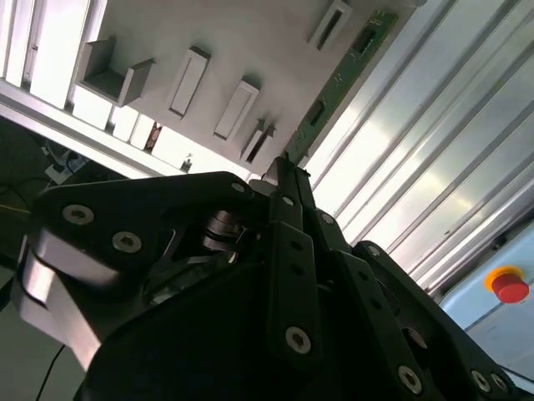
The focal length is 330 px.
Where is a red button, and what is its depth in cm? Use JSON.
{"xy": [511, 288], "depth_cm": 32.2}
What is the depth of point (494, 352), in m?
0.403
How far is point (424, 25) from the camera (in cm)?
25.8
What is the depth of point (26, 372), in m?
1.337
